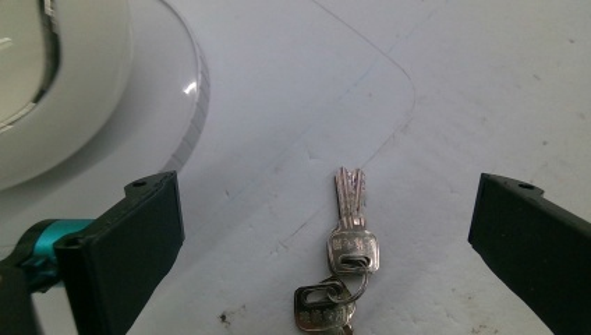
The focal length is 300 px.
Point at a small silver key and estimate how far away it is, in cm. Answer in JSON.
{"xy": [353, 250], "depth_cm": 14.1}
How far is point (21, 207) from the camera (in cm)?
14.0
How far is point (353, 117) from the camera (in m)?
0.174
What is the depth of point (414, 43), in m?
0.193
